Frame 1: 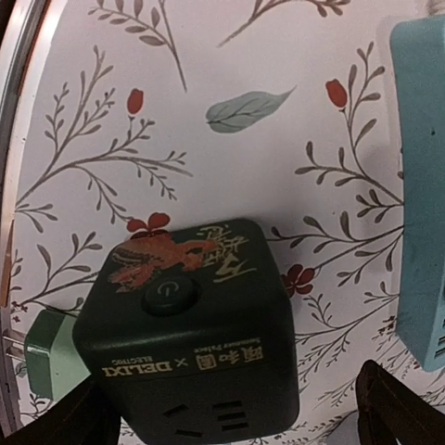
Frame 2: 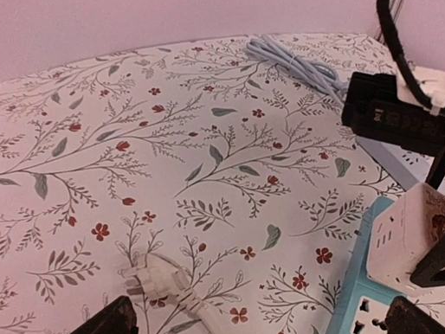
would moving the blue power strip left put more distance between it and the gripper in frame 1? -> no
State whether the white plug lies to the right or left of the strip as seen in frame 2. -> left
